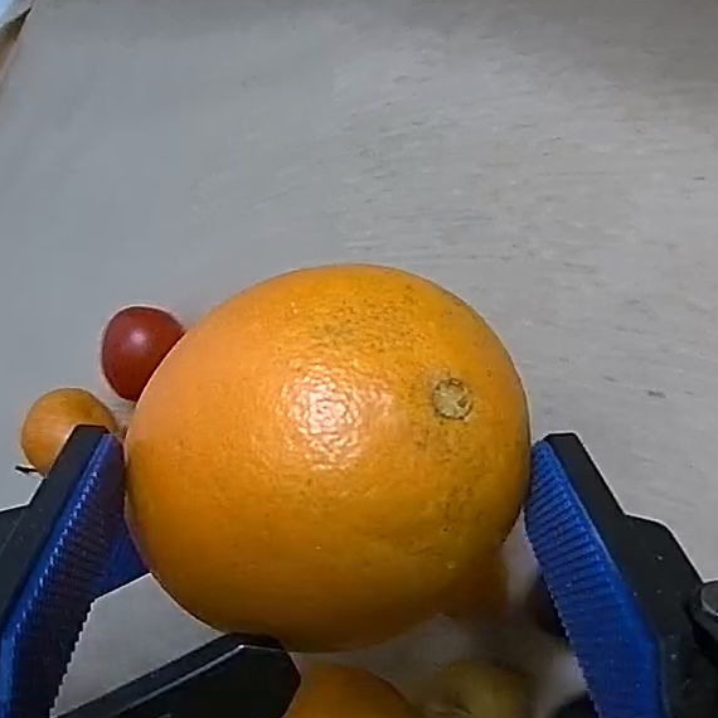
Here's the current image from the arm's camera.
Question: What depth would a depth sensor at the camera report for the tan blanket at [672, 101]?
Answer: Along the camera's viewing axis, the tan blanket is 177 mm out.

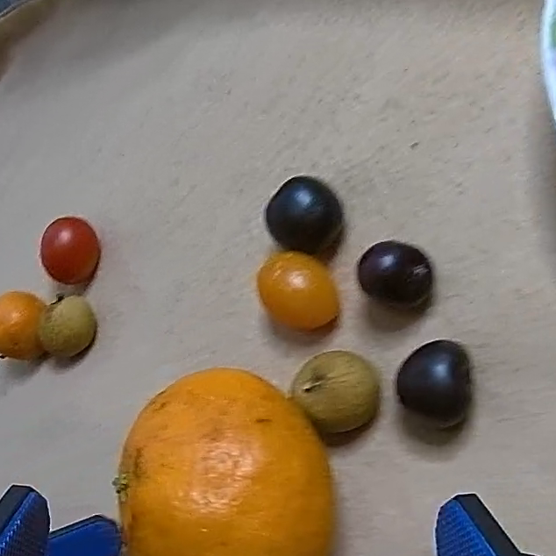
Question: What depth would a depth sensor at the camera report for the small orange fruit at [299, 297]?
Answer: Along the camera's viewing axis, the small orange fruit at [299, 297] is 171 mm out.

